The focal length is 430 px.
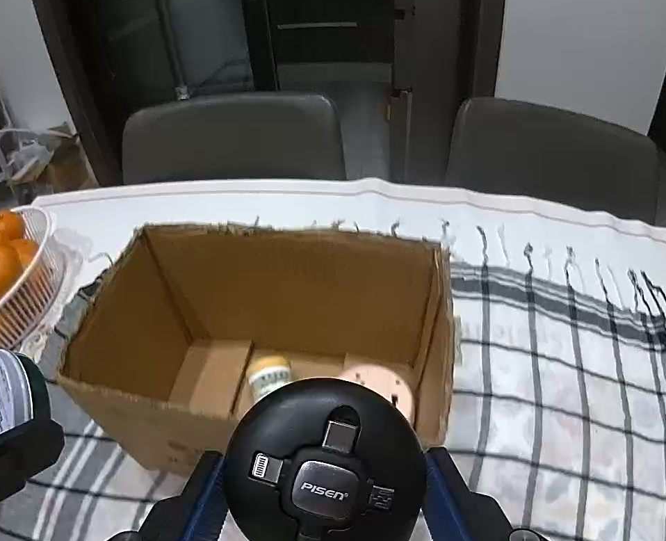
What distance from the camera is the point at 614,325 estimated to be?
0.41m

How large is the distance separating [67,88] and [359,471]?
1815 mm

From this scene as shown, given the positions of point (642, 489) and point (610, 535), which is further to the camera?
point (642, 489)

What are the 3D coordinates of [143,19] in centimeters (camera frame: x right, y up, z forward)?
(-66.7, 95.6, 127.1)

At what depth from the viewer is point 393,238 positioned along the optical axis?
289 millimetres

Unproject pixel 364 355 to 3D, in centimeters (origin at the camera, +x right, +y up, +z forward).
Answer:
(2.9, -7.6, 37.9)

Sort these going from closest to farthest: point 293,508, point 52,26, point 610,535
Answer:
point 293,508 → point 610,535 → point 52,26

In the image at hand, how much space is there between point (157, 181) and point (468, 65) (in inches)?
43.96

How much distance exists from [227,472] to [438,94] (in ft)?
5.38

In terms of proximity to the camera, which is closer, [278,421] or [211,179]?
[278,421]

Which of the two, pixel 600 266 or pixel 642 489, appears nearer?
pixel 642 489

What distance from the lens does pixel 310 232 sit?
0.30 meters

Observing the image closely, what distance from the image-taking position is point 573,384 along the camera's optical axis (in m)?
0.36

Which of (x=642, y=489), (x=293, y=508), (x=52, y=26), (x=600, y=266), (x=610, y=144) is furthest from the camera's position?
(x=52, y=26)

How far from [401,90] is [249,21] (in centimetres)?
61.9

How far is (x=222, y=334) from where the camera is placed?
39.6 centimetres

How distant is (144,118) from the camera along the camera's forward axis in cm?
62.6

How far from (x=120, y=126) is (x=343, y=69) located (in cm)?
189.9

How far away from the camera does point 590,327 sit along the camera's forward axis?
0.41m

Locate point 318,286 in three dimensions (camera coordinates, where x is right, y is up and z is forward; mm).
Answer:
(-11, -12, 328)

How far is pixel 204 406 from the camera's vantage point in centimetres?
35.3

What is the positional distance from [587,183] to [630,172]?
0.289ft

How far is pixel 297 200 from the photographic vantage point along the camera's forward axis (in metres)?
0.59
